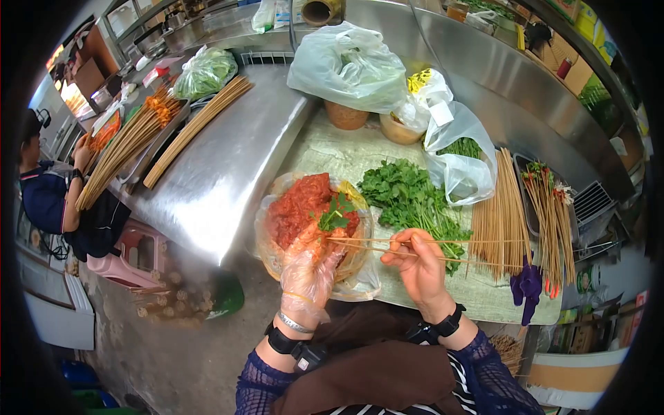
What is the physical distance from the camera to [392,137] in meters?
0.528

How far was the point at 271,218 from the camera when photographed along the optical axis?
38.5 cm

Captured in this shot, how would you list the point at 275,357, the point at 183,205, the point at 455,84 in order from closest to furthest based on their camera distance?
the point at 275,357, the point at 183,205, the point at 455,84

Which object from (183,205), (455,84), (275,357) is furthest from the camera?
(455,84)

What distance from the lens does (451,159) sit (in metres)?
0.430

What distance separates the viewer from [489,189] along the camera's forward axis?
0.390 metres

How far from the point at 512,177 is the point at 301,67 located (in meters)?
0.661

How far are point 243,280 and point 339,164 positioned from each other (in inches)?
29.58

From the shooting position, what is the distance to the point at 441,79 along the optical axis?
1.326ft

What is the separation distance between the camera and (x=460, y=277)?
40.0 centimetres

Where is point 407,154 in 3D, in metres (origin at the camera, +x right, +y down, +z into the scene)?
(0.191, -0.150, 0.534)

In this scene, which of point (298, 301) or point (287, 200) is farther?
point (287, 200)

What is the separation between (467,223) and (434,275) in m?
0.269

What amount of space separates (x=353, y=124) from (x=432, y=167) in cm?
23.8

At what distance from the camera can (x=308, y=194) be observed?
0.390 m

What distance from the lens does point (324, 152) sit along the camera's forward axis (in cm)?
52.8

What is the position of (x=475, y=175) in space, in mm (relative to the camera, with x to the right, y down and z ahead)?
(313, -77, 395)

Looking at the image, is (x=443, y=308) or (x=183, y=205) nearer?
(x=443, y=308)

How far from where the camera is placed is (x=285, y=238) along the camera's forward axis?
38.5 centimetres

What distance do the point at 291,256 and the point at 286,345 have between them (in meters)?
0.133

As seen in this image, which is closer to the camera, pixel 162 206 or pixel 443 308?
pixel 443 308

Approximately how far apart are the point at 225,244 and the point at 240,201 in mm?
81

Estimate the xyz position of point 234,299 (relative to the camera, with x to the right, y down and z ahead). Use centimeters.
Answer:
(-49.1, 43.3, 87.0)
